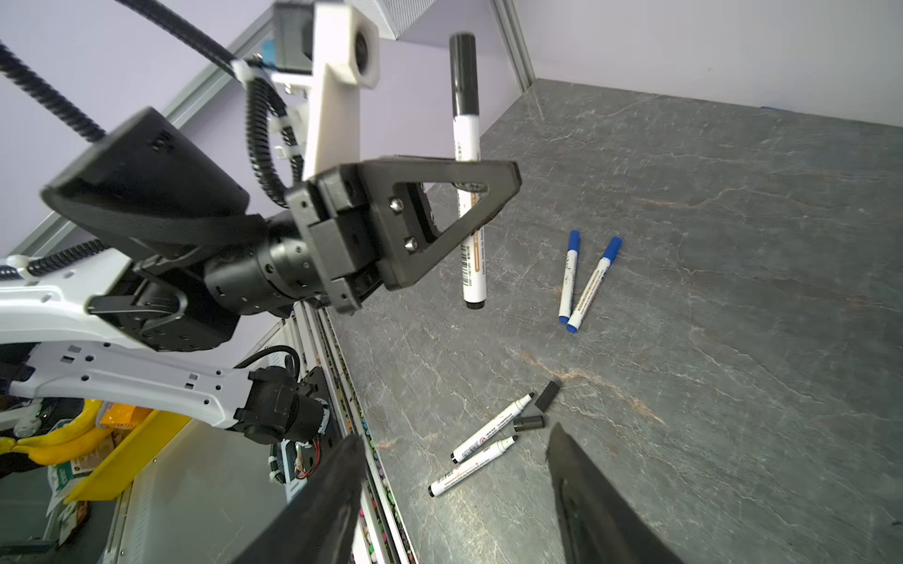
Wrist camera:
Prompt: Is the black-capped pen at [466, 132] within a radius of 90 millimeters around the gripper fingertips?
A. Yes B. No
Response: B. No

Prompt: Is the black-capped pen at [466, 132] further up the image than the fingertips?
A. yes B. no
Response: A. yes

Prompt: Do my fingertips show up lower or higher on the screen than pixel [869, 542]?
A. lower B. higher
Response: B. higher

